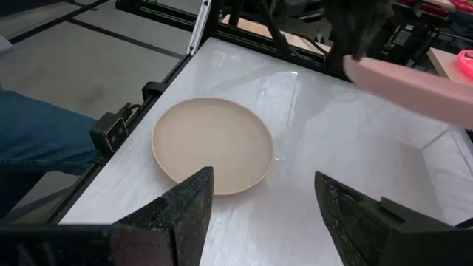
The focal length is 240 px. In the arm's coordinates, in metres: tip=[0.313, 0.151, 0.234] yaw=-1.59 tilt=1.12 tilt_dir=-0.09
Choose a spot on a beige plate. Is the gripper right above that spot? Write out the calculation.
Beige plate: at (213, 144)
Going straight down, the gripper lands: below the image
Error right in the image ≈ -0.022 m
Error up in the image ≈ 0.203 m
Image right, in the arm's axes = (cos(yaw), sin(yaw)) = (cos(-1.59), sin(-1.59)) = (-0.019, -1.000)
Image up, in the arm's axes = (-sin(yaw), cos(yaw)) = (1.000, -0.019)
Move = error right × image right + error up × image up = -0.022 × (-0.019, -1.000) + 0.203 × (1.000, -0.019) = (0.203, 0.018) m
Goal = tip + move = (0.313, 0.151) + (0.203, 0.018) = (0.516, 0.169) m
Distance to move = √(0.203² + 0.018²) = 0.204 m
Lined up (within 0.02 m)? 0.204 ≥ 0.02, so no
